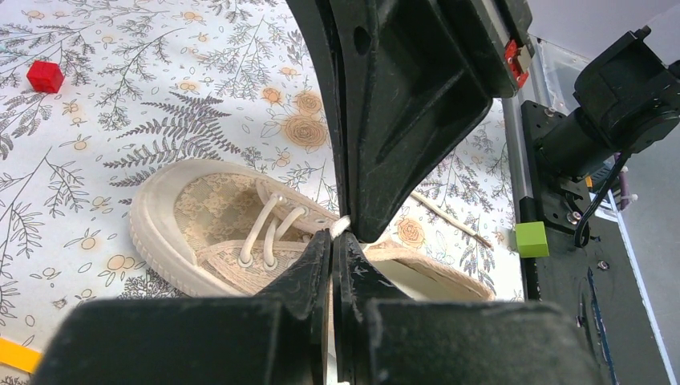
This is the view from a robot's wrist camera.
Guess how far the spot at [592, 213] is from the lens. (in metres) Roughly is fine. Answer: 0.35 metres.
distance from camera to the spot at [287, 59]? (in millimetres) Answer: 397 millimetres.
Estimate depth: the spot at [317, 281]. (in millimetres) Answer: 96 millimetres.
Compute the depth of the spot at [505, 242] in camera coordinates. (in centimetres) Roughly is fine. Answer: 34 centimetres.
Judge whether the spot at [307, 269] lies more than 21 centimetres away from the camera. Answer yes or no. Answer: No.
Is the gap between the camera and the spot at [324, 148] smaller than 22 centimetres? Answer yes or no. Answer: No.
